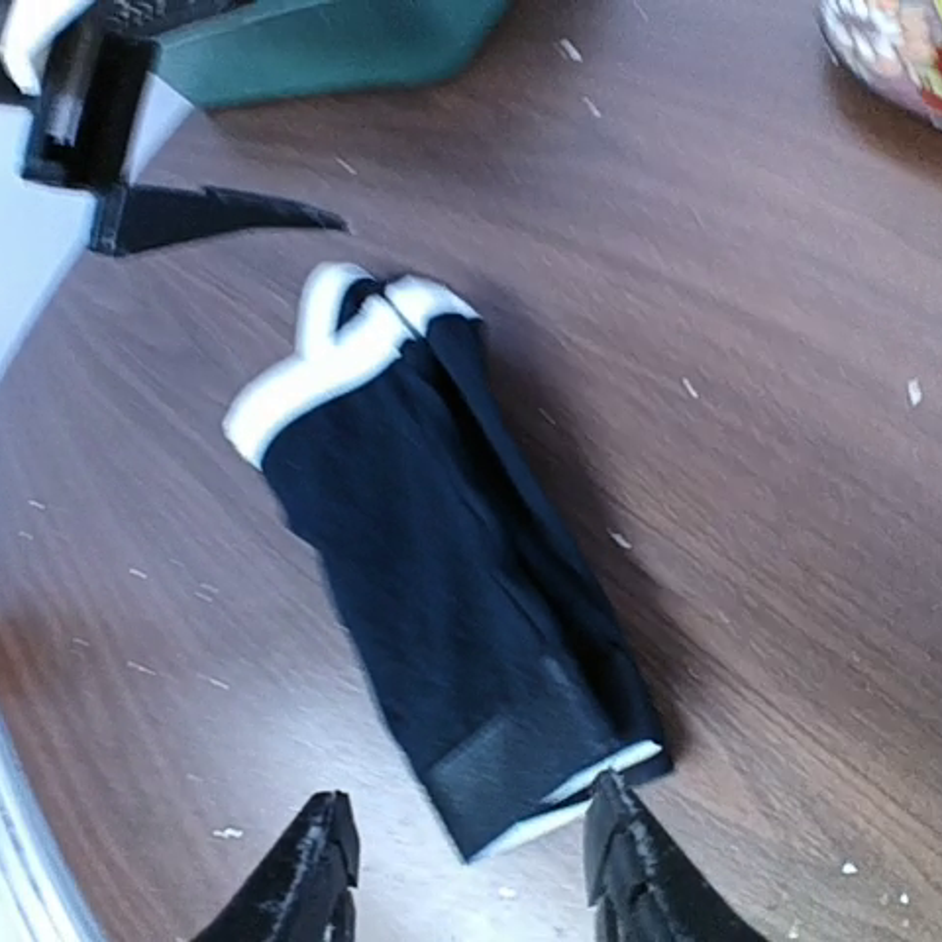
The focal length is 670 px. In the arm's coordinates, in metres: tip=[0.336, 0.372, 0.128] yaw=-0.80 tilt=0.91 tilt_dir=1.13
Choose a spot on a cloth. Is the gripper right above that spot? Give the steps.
Cloth: pixel (511, 691)
Going straight down, the gripper lands at: (630, 777)
Gap right in the picture ≈ -0.027 m
Gap up in the picture ≈ 0.027 m
Picture right, in the arm's axes = (cos(yaw), sin(yaw)) = (cos(-0.80), sin(-0.80)) = (0.697, -0.717)
Picture up, in the arm's axes = (-sin(yaw), cos(yaw)) = (0.717, 0.697)
Move = gap right × picture right + gap up × picture up = -0.027 × (0.697, -0.717) + 0.027 × (0.717, 0.697) = (0.001, 0.038) m
Goal = tip + move = (0.336, 0.372) + (0.001, 0.038) = (0.337, 0.410) m
Distance to move = √(0.001² + 0.038²) = 0.038 m
Lined up (within 0.02 m)? 0.038 ≥ 0.02, so no
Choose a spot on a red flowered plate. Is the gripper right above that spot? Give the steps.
Red flowered plate: pixel (893, 44)
Going straight down, the gripper lands at: (630, 777)
Gap right in the picture ≈ 0.176 m
Gap up in the picture ≈ 0.275 m
Picture right, in the arm's axes = (cos(yaw), sin(yaw)) = (cos(-0.80), sin(-0.80)) = (0.697, -0.717)
Picture up, in the arm's axes = (-sin(yaw), cos(yaw)) = (0.717, 0.697)
Move = gap right × picture right + gap up × picture up = 0.176 × (0.697, -0.717) + 0.275 × (0.717, 0.697) = (0.320, 0.065) m
Goal = tip + move = (0.336, 0.372) + (0.320, 0.065) = (0.656, 0.437) m
Distance to move = √(0.320² + 0.065²) = 0.327 m
Lined up (within 0.02 m)? 0.327 ≥ 0.02, so no
